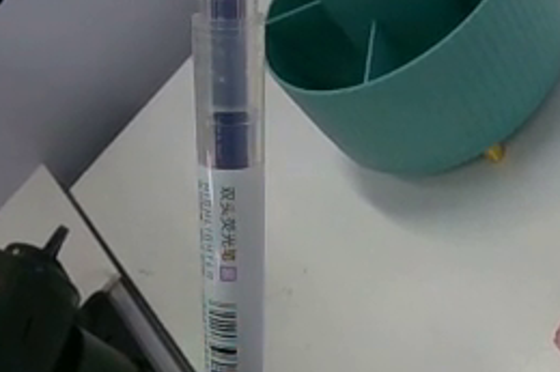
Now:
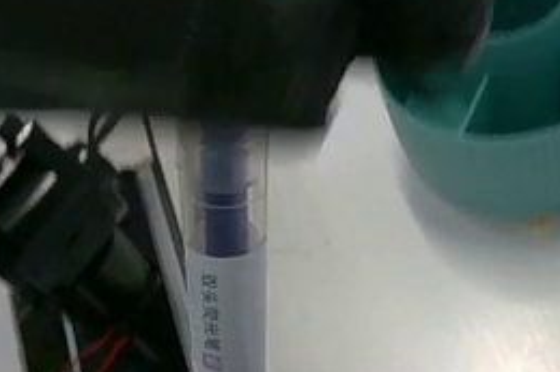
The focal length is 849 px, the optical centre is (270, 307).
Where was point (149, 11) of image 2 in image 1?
moved
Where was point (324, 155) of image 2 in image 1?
[275, 197]
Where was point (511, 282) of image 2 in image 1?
[494, 221]
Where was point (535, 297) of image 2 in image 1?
[524, 223]
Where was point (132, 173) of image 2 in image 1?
[103, 294]
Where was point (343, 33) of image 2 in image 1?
moved
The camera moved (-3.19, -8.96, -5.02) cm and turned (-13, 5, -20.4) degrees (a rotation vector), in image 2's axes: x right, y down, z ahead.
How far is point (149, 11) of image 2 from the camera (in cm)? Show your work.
Same point in image 1: it moved, so can't triangulate
Estimated depth: about 7.4 cm
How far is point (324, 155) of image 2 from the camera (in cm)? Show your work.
Same point in image 1: (275, 197)
Lens distortion: small
Corrected for the turn = (275, 197) rotated by (13, -5, 20.4) degrees = (276, -9)
Disparity in y = -9 - 155 = -164 px
Pixels from centre = -9 - 307 = -316 px
Depth = (focal length * move down - pixels from centre * move ahead) / disparity = (849 * (-8.96) - (-316) * (-5.02)) / (-164) = (-7607.04 - 1586.32) / (-164) = -9193.36 / (-164) = 56.1 cm
